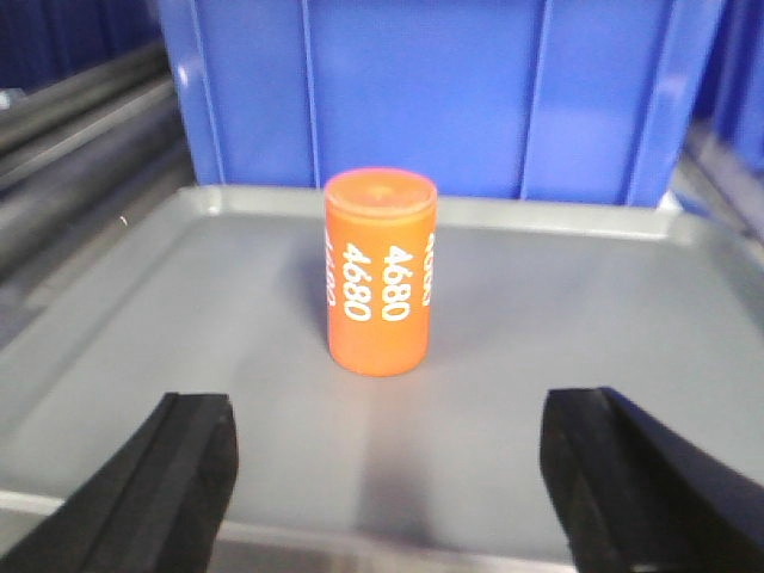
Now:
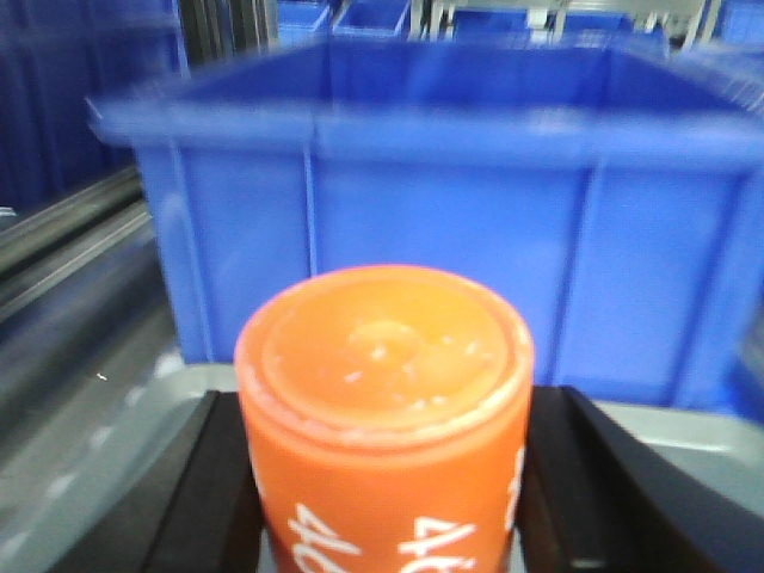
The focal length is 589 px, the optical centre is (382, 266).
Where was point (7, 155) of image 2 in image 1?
[18, 37]
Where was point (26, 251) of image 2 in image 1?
[45, 120]
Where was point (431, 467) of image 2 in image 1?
moved
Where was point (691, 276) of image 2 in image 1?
[636, 87]
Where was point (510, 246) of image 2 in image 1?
[482, 63]
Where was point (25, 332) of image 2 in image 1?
[58, 168]
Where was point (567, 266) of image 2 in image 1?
[531, 81]
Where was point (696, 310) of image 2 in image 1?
[640, 120]
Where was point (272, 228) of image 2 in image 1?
[275, 54]
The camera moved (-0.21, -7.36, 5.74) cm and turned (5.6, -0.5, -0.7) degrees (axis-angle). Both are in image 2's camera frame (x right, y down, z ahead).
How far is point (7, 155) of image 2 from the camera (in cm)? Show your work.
Same point in image 1: (18, 37)
Lens distortion: small
Without the rotation = (18, 37) rotated by (-5.6, 0.5, 0.7) degrees = (39, 98)
Parallax in y = 98 − 155 = -57 px
Pixels from centre = 98 − 266 = -168 px
Depth = (focal length × move down − pixels from centre × move ahead) ÷ parallax = (589 × (-7.36) − (-168) × 5.74) ÷ (-57) = (-4335.04 − (-964.32)) ÷ (-57) = -3370.72 ÷ (-57) = 59.1 cm
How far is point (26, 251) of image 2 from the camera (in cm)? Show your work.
Same point in image 1: (45, 120)
Lens distortion: small
Without the rotation = (45, 120) rotated by (-5.6, 0.5, 0.7) degrees = (60, 176)
Parallax in y = 176 − 251 = -75 px
Pixels from centre = 176 − 266 = -90 px
Depth = (focal length × move down − pixels from centre × move ahead) ÷ parallax = (589 × (-7.36) − (-90) × 5.74) ÷ (-75) = (-4335.04 − (-516.6)) ÷ (-75) = -3818.44 ÷ (-75) = 50.9 cm
